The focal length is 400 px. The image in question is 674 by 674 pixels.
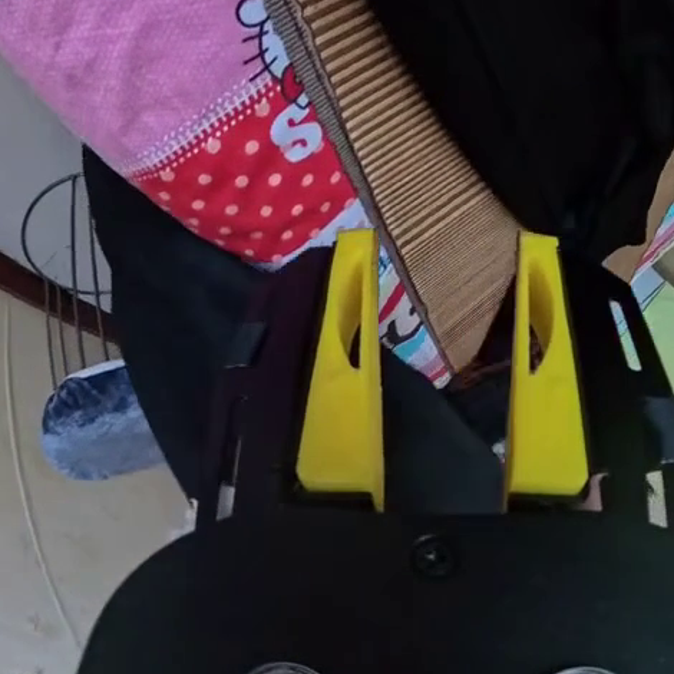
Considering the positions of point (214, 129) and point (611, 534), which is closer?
point (611, 534)

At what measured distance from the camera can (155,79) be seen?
149 millimetres

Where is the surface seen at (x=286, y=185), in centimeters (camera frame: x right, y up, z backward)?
(-3.2, 8.6, -22.9)

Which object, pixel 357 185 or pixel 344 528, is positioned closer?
pixel 344 528

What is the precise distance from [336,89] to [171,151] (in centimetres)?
9.1

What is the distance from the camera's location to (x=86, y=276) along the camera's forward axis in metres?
0.97

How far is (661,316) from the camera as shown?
1.90m

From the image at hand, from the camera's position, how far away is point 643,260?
1.14 m

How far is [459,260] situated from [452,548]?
1.322 ft

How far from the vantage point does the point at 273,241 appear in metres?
0.27

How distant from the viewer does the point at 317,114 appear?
19.8 cm

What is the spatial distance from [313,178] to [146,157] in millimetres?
96

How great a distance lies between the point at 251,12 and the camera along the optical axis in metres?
0.14

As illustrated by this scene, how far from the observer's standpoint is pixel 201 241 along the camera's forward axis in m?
0.26

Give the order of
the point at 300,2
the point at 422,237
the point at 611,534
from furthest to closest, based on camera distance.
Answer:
1. the point at 422,237
2. the point at 300,2
3. the point at 611,534

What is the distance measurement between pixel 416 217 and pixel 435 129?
0.09 m

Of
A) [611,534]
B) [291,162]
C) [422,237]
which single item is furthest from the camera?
[422,237]

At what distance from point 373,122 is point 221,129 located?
0.09 meters

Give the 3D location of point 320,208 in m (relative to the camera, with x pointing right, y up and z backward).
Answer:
(-0.012, 0.081, -0.255)

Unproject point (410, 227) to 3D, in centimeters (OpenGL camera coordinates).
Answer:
(6.0, 9.0, -32.5)

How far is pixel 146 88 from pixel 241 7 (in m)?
0.05

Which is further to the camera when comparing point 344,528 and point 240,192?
point 240,192

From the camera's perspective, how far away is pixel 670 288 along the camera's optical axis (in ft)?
6.12
